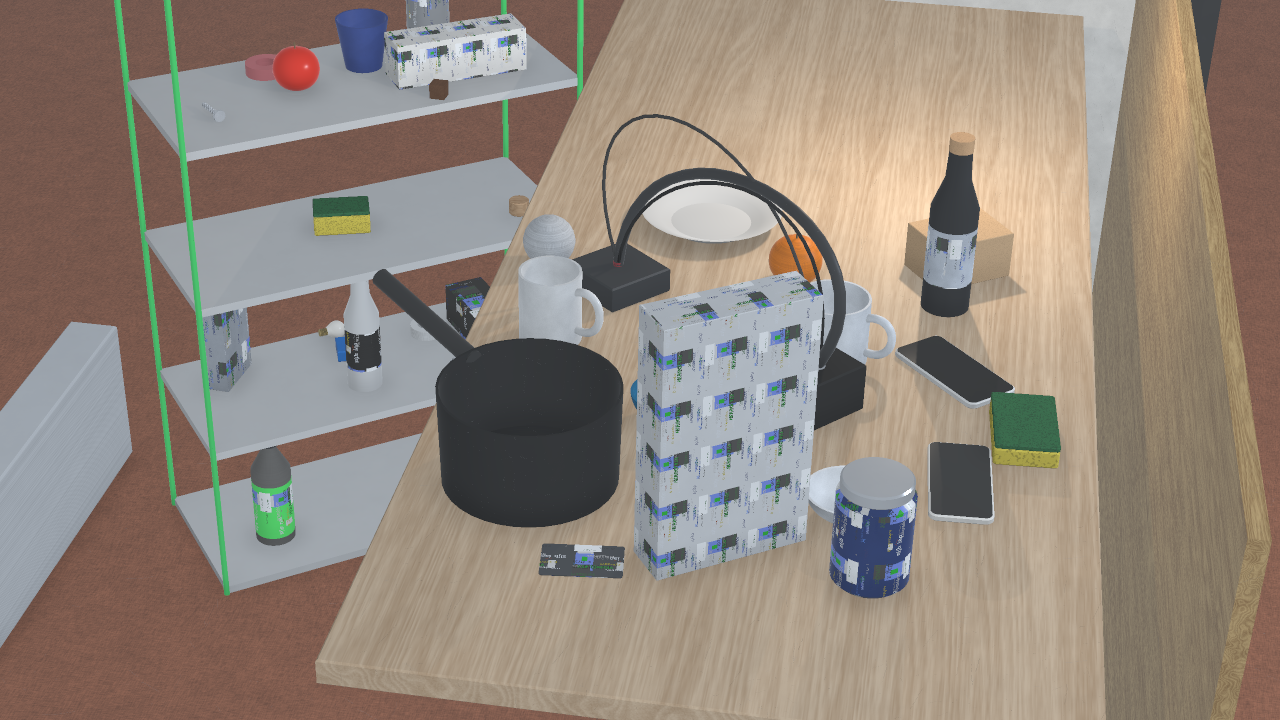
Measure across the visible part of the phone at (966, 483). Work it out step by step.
Physical size ≈ 7.0 cm
Endpoints: (928, 483), (992, 483)
Size in pixels = 992 − 928 = 64 px
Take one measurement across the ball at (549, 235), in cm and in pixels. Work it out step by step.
Physical size ≈ 6.4 cm
Endpoints: (523, 236), (574, 235)
Size in pixels = √((574 − 523)² + (236 − 235)²) = 51 px
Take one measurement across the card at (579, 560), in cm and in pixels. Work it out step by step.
Physical size ≈ 8.6 cm
Endpoints: (540, 559), (623, 562)
Size in pixels = √((623 − 540)² + (562 − 559)²) = 83 px
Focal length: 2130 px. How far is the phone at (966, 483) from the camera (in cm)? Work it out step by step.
Depth = focal length × physical size ÷ size in pixels = 2130 × 7.0 ÷ 64 = 233.0 cm
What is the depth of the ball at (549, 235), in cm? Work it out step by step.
Depth = focal length × physical size ÷ size in pixels = 2130 × 6.4 ÷ 51 = 267.3 cm
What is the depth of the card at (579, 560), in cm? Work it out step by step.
Depth = focal length × physical size ÷ size in pixels = 2130 × 8.6 ÷ 83 = 220.7 cm
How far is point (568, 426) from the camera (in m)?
2.39
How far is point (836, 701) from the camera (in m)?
2.01
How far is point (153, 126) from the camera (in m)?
5.23
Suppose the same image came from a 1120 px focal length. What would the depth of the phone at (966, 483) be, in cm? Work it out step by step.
Depth = focal length × physical size ÷ size in pixels = 1120 × 7.0 ÷ 64 = 122.5 cm
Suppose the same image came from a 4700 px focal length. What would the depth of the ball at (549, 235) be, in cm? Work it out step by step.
Depth = focal length × physical size ÷ size in pixels = 4700 × 6.4 ÷ 51 = 589.8 cm
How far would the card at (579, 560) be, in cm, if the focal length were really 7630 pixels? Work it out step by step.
Depth = focal length × physical size ÷ size in pixels = 7630 × 8.6 ÷ 83 = 790.6 cm
